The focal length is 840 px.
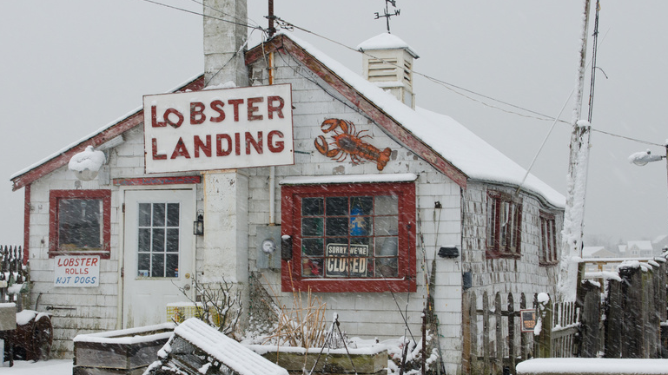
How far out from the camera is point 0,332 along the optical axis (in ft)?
40.6

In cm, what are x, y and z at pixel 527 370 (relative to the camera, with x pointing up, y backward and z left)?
(-139, -637, -147)

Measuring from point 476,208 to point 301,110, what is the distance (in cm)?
310

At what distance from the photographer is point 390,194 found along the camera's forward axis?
40.5ft

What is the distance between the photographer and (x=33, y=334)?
42.4 ft

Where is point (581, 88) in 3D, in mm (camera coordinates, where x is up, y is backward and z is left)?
(1483, -12629, -3688)

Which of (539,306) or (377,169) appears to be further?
(377,169)

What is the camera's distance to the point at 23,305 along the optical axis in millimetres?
13720

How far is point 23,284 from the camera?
13.7 metres

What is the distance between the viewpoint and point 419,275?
39.8ft

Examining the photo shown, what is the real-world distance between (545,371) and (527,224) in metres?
10.9

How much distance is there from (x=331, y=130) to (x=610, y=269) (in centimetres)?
1609

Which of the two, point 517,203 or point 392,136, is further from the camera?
point 517,203

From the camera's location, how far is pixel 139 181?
539 inches

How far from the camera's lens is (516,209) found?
15825 millimetres

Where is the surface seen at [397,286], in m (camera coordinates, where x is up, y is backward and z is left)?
(-1.44, -12.11, -0.92)

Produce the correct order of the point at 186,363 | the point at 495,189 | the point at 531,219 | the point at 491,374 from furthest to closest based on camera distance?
the point at 531,219 > the point at 495,189 > the point at 491,374 > the point at 186,363

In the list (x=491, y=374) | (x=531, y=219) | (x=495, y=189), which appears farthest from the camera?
(x=531, y=219)

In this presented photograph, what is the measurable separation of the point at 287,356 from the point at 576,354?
373 cm

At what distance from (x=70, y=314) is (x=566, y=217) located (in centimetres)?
811

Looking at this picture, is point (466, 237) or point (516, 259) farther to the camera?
point (516, 259)

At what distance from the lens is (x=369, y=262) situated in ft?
40.8

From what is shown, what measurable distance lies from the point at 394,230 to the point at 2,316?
19.0 feet
